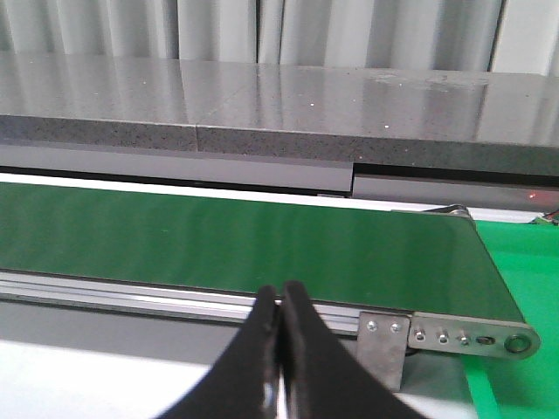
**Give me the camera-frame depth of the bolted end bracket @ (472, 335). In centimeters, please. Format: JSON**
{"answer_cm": 28.6}

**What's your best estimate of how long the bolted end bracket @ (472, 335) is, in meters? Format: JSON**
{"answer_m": 0.082}

